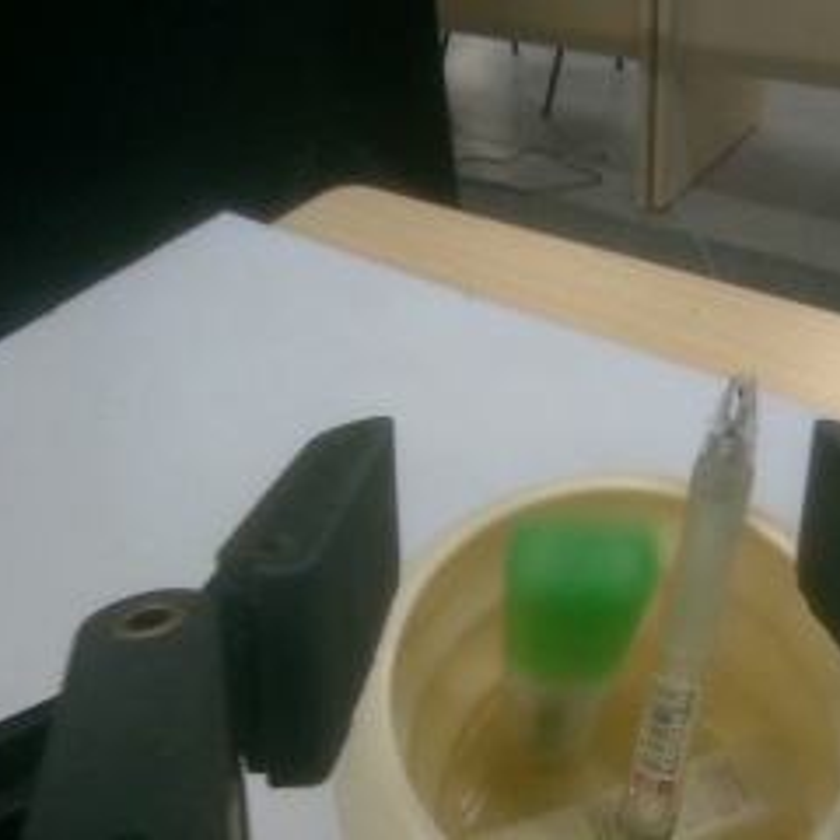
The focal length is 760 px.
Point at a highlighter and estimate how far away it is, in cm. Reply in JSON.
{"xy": [579, 561], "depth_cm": 15.3}
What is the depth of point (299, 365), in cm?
36.2
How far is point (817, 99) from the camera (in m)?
2.289
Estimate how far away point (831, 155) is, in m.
2.023
